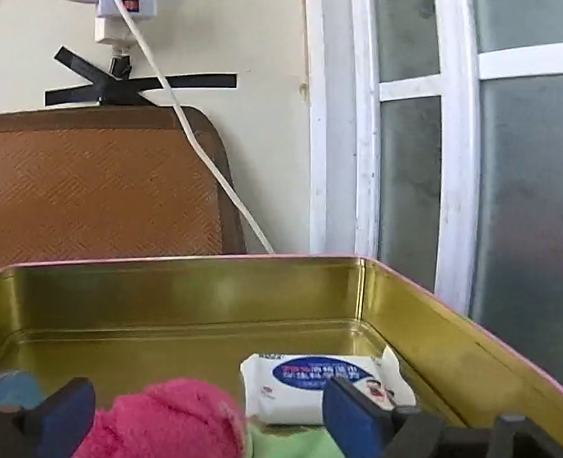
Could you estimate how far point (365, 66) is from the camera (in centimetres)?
57.8

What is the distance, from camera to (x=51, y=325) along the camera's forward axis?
0.355 m

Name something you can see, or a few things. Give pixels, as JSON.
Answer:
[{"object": "white wipes pack", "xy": [321, 381]}]

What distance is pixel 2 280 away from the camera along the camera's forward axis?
0.317 meters

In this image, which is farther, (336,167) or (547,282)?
(336,167)

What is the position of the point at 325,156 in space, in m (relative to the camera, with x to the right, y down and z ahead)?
(0.059, -0.095, 0.614)

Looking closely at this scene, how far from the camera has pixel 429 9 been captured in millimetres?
459

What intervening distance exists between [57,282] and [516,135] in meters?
0.388

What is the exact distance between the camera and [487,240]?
39.0 centimetres

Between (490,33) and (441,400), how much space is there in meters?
0.294

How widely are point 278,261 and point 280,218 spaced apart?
25.1cm

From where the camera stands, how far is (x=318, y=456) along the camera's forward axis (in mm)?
183

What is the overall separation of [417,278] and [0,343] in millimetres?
430

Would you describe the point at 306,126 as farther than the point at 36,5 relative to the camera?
Yes

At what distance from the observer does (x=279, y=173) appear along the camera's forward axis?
0.629 m

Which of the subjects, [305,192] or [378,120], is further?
[305,192]

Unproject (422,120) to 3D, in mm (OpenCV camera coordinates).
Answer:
(158, -120, 502)

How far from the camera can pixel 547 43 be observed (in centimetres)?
29.9
